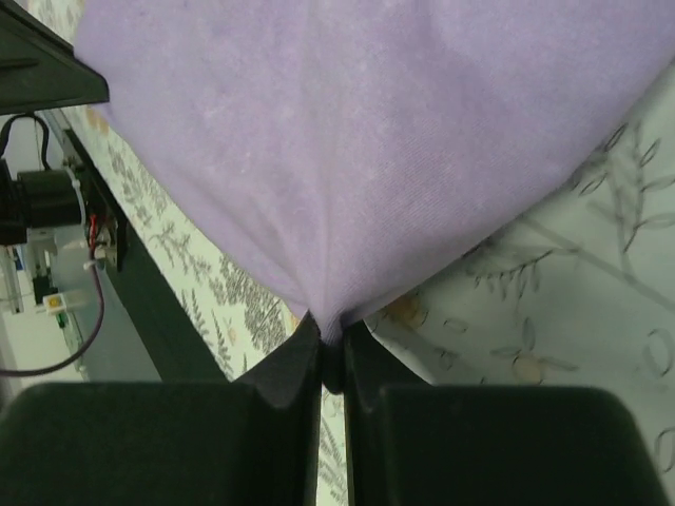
**Question:** Tell me the distance between the spot at pixel 586,209 and the spot at pixel 63,451. Report lengths in centimeters. Round it. Write numbers in words.
**Answer:** eleven centimetres

**Question:** Checking: how far is the spot at pixel 535,66 from the spot at pixel 41,205 in centimeters? Round it. Write numbers in words.
**Answer:** forty-six centimetres

**Question:** Taking the spot at pixel 535,66 as the reference, how far behind it is the spot at pixel 41,205 in depth in centimeters? Round it. Write numbers in words.
**Answer:** thirty-one centimetres

**Question:** Range to the spot at pixel 42,222 in centimeters? Round it. Write numbers in words.
**Answer:** forty-two centimetres

**Question:** Compute the depth of the spot at pixel 40,220 in camera coordinates. Report lengths in centimeters. Round it. Write numbers in words.
**Answer:** forty-one centimetres

